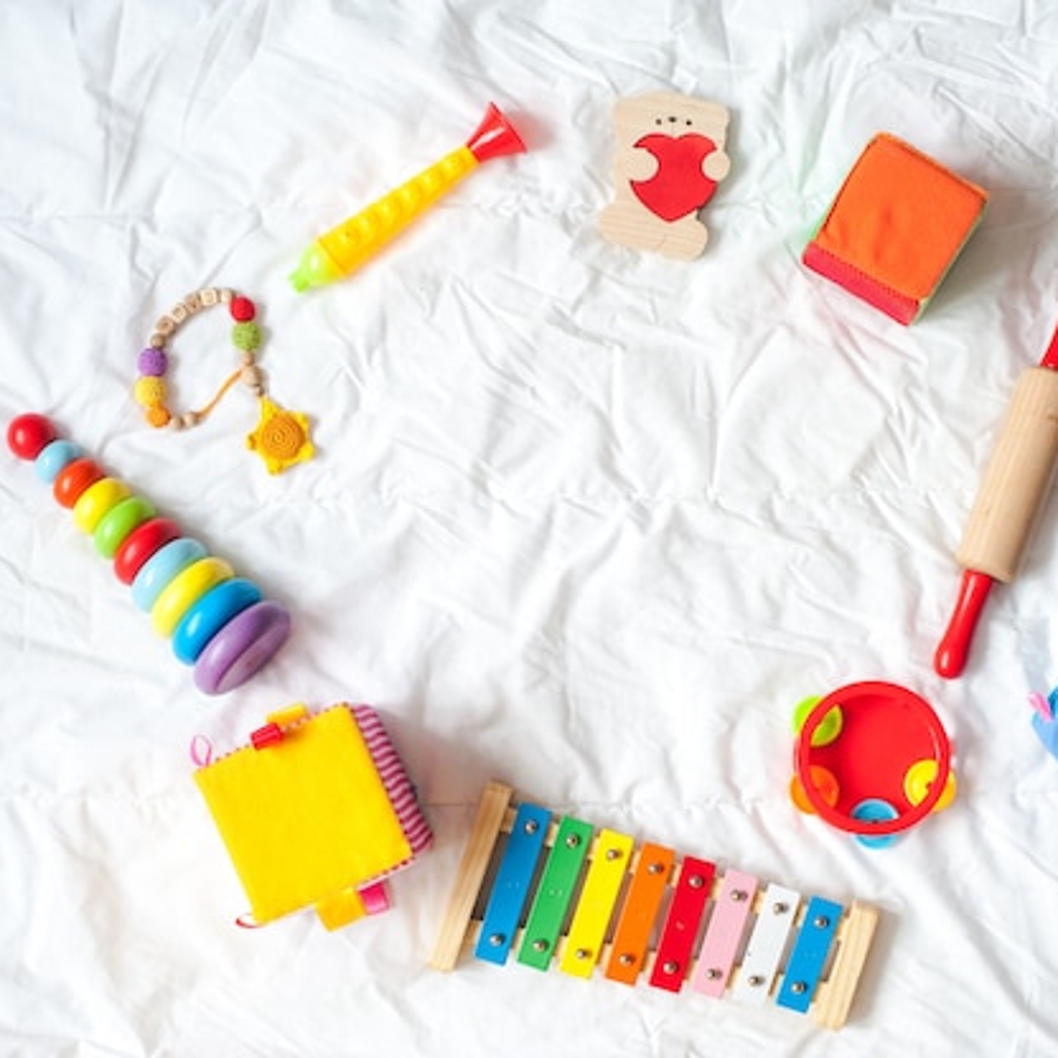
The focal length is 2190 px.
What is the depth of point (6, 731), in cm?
114.0
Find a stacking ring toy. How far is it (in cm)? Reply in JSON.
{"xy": [161, 565], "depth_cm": 112.4}
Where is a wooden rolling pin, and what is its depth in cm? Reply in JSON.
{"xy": [1016, 476], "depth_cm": 113.1}
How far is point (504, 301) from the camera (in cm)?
117.1
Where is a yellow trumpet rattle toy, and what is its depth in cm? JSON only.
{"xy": [400, 207], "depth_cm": 116.2}
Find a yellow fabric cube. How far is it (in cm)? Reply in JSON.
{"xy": [306, 817], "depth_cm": 107.8}
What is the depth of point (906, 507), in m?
1.159
